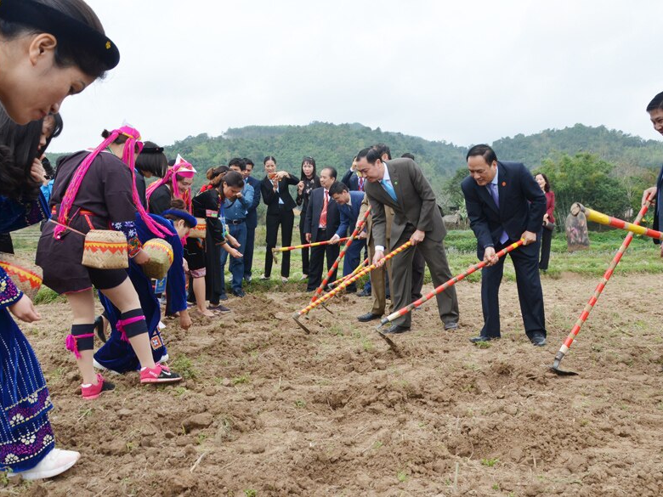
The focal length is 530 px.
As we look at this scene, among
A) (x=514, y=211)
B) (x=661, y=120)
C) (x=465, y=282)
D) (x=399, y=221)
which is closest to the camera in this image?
(x=661, y=120)

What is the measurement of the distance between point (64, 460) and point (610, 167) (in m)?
27.4

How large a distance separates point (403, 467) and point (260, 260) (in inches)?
432

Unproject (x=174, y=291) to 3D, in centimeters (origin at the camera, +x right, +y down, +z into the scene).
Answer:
(-128, 35, 430)

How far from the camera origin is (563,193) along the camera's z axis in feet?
83.9

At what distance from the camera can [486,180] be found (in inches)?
203

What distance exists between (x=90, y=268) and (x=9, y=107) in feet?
6.13

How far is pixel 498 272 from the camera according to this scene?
532cm

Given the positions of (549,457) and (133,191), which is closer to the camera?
(549,457)

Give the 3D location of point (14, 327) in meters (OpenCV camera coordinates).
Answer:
(-1.43, 0.36, 2.36)

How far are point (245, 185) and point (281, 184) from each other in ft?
3.71

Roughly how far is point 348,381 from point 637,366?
2425mm

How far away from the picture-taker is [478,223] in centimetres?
540

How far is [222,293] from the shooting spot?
7718 millimetres

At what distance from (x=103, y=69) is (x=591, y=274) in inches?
418

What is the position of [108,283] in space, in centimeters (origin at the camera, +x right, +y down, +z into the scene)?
(-146, 23, 343)

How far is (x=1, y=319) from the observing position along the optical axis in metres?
2.28

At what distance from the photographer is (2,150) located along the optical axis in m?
2.20

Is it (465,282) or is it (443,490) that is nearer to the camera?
(443,490)

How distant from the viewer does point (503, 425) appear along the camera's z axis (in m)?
2.98

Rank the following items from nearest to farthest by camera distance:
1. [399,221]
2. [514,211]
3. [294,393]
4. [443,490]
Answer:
[443,490] < [294,393] < [514,211] < [399,221]

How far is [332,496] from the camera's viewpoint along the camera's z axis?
232cm
